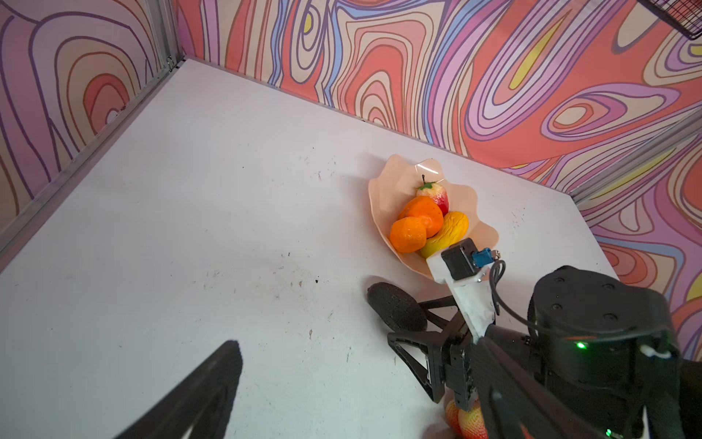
Depth-wise, which is further back, the peach-pink fruit bowl at (x=384, y=182) or the dark avocado at (x=396, y=306)?
=> peach-pink fruit bowl
how far apart the dark avocado at (x=396, y=306) and the peach-pink fruit bowl at (x=384, y=182)
In metres, please. Leave out the unit.
=> 0.205
What distance is there between the spot at pixel (x=355, y=285) and the spot at pixel (x=564, y=329), in metres? Leave out the unit.
=> 0.250
please estimate depth for the spot at pixel (x=403, y=250)
In metres, please. Leave out the unit.
=> 0.394
What's the camera depth reading for the spot at pixel (x=353, y=402), in metres? Leave out the unit.
=> 0.297
What's the range from the camera to the spot at pixel (x=257, y=167), in metres? Leave out the unit.
=> 0.430
